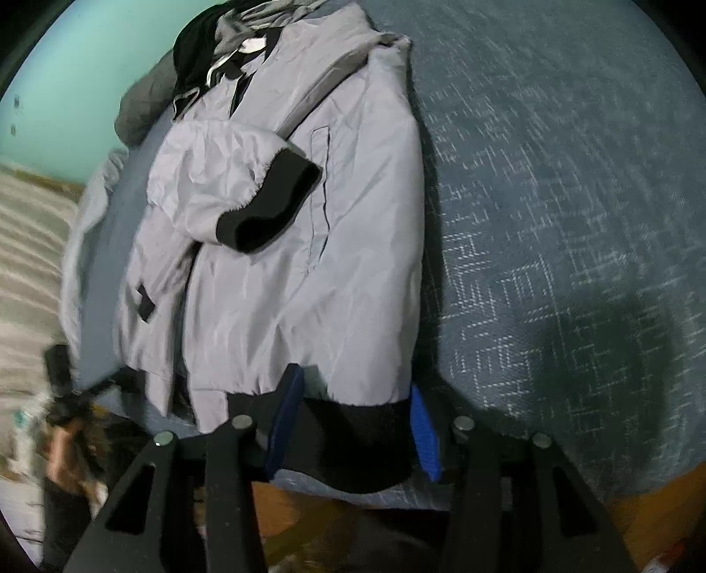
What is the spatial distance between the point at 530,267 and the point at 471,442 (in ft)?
0.258

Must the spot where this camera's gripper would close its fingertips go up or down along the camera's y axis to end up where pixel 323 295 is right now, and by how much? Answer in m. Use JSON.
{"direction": "up", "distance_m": 0.039}

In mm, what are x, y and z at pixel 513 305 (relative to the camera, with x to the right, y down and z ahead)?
(69, 2, 101)

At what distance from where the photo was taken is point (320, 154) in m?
0.190

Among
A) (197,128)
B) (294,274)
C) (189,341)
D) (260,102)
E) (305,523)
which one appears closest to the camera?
(294,274)

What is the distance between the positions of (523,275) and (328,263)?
93 millimetres

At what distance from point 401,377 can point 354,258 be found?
0.057 meters

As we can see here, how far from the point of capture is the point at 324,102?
0.687ft

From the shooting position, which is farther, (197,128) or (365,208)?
(197,128)

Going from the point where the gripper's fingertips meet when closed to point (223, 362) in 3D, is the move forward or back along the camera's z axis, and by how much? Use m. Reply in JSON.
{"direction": "forward", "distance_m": 0.035}

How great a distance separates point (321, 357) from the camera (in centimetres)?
11.9

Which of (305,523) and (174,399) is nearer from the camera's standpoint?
(174,399)

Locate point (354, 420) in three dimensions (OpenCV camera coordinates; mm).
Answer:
(1, 51, 108)

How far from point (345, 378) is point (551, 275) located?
0.325 ft

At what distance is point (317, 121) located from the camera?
204mm

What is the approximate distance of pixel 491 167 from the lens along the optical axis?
0.119 metres

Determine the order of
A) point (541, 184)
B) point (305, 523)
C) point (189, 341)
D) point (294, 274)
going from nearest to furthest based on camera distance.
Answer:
point (541, 184)
point (294, 274)
point (189, 341)
point (305, 523)

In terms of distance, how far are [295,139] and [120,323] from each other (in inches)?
16.00

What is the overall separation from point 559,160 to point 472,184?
5.6cm

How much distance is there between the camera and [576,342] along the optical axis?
0.083 m

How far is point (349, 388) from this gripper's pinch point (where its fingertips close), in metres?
0.024

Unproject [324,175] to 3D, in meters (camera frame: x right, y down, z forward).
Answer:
(-0.020, -0.091, 0.181)

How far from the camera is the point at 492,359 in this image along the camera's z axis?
10.2 cm

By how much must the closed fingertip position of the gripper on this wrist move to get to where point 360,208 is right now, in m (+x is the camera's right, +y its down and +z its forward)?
(0.003, -0.083, 0.001)

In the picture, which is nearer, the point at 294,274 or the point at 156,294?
the point at 294,274

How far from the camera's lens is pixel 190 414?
202 millimetres

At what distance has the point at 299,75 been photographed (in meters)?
0.235
